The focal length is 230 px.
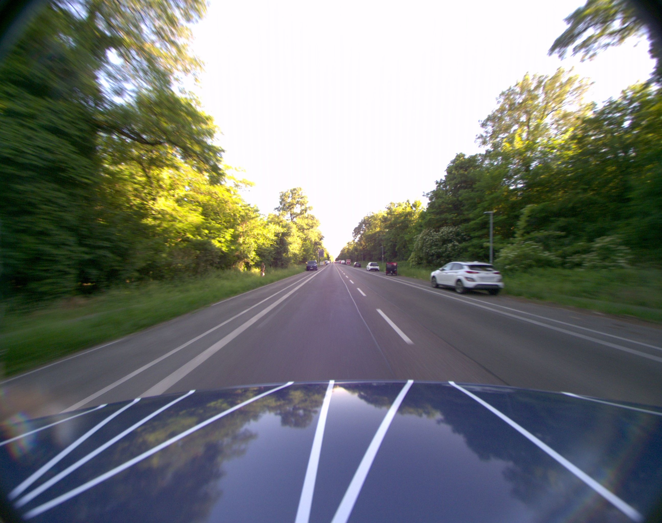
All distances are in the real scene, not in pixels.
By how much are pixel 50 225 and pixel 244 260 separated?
19156mm

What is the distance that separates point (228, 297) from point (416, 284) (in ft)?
40.8

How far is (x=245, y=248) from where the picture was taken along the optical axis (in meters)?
27.4

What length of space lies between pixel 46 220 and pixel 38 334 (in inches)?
257

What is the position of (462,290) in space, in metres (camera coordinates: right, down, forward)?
(6.06, 1.23, 10.80)

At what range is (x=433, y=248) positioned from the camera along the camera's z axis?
26335mm

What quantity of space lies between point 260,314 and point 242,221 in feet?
80.3

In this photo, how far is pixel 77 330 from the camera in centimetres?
545

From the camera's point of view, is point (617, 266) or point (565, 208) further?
point (565, 208)

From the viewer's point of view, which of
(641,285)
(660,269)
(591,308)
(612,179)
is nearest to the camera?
(591,308)

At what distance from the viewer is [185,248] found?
16691 millimetres

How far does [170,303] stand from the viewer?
8783 millimetres

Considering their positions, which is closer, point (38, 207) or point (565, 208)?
point (38, 207)

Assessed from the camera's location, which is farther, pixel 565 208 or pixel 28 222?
pixel 565 208

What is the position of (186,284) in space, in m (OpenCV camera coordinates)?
(-9.99, 1.37, 15.89)

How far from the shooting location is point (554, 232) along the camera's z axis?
1907 centimetres

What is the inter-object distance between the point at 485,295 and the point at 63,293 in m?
17.7

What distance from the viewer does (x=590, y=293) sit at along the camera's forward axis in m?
10.7

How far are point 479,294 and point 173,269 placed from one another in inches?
751

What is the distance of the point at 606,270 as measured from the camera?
12975 mm

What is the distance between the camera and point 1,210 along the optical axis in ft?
25.1

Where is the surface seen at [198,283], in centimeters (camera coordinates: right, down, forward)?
(-975, 141, 1694)

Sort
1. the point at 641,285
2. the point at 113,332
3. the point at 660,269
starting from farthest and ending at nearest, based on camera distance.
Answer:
1. the point at 660,269
2. the point at 641,285
3. the point at 113,332
